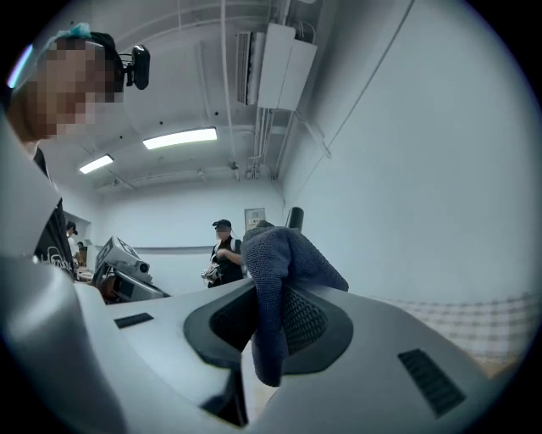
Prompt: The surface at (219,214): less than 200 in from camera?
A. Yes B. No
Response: A.

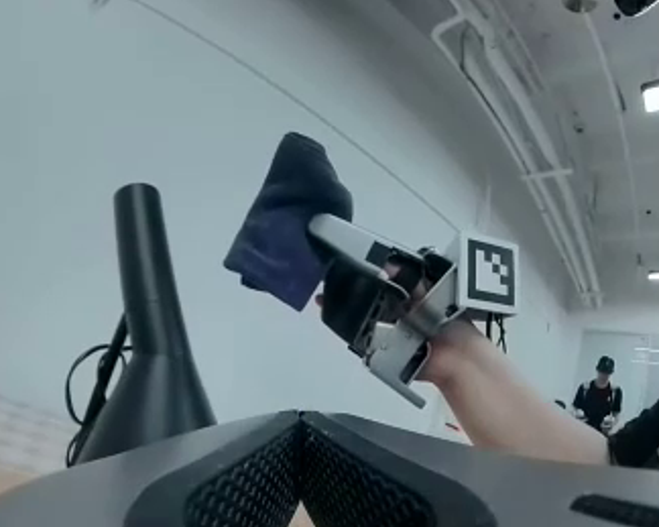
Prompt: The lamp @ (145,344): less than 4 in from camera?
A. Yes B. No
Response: B.

